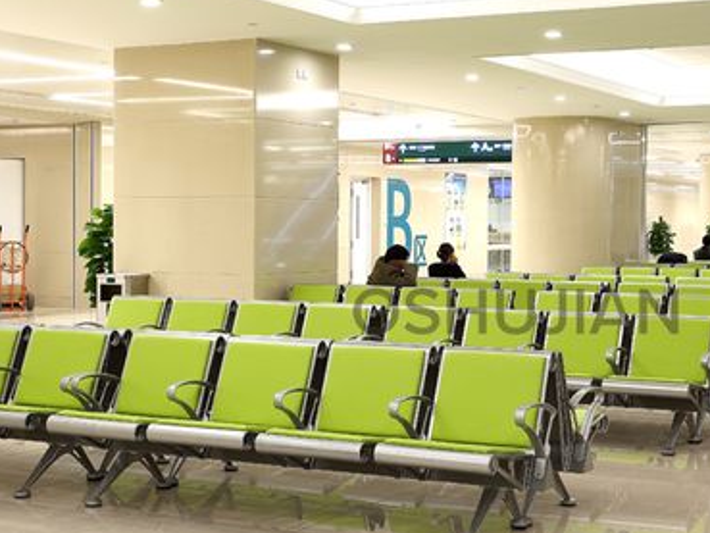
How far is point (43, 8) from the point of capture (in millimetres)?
11005

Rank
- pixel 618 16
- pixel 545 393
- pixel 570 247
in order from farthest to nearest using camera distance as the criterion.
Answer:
pixel 570 247, pixel 618 16, pixel 545 393

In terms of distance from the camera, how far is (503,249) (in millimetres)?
32914

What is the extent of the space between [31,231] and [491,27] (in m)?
13.4

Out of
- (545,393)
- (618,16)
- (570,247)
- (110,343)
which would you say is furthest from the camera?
(570,247)

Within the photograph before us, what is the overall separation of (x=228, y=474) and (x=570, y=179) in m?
14.0

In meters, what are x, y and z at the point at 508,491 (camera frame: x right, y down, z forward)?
(0.71, 1.04, 6.01)

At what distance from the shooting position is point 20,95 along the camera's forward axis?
19222mm

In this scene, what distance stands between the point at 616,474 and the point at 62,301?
17.1 m

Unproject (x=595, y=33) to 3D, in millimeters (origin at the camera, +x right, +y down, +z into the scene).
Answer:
(2271, -2199, 12342)

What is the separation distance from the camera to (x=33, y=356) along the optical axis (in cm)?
708

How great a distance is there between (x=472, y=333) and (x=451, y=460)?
339 cm

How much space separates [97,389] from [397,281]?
5.56 metres

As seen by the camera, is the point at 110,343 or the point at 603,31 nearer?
the point at 110,343

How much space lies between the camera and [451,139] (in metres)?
27.6

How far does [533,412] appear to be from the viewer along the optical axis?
566 cm

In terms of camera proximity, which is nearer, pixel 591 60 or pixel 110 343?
pixel 110 343

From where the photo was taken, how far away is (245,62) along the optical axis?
1251 centimetres

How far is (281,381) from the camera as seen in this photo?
6.39 meters

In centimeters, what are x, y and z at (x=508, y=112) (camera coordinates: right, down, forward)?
(239, -239, 2029)

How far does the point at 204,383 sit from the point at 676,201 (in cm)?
4606

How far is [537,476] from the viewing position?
227 inches
